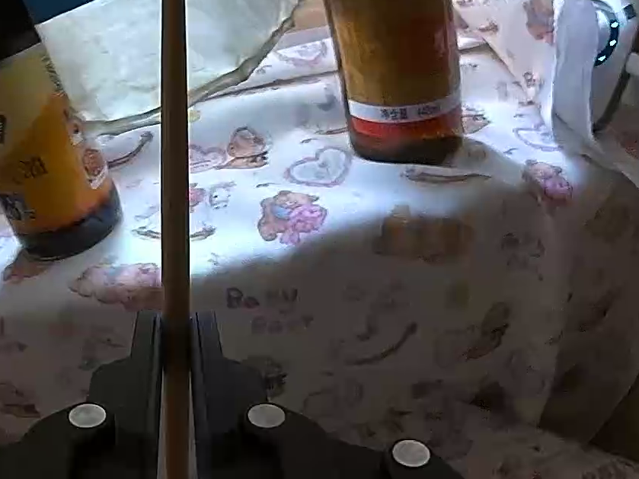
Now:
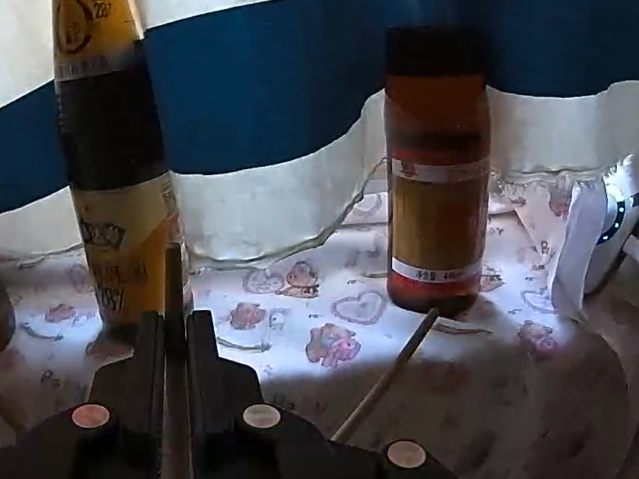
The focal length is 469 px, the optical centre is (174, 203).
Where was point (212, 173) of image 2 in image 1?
[77, 6]
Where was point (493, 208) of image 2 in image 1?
[460, 41]
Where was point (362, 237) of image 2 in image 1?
[309, 89]
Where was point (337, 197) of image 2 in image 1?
[255, 16]
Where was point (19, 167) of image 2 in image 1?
out of view
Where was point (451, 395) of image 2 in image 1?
[453, 261]
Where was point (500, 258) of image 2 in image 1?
[479, 96]
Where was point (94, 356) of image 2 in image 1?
[11, 283]
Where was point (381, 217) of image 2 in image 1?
[329, 64]
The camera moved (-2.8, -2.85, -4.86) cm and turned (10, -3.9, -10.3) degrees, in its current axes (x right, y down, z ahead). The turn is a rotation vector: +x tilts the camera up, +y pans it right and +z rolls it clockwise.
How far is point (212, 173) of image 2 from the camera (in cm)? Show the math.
Match in image 1: (77, 6)
Lens distortion: too large to triangulate
Depth by eye ~ 19.6 cm
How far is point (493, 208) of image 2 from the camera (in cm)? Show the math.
Match in image 1: (460, 41)
Lens distortion: too large to triangulate
Depth by eye ~ 30.0 cm
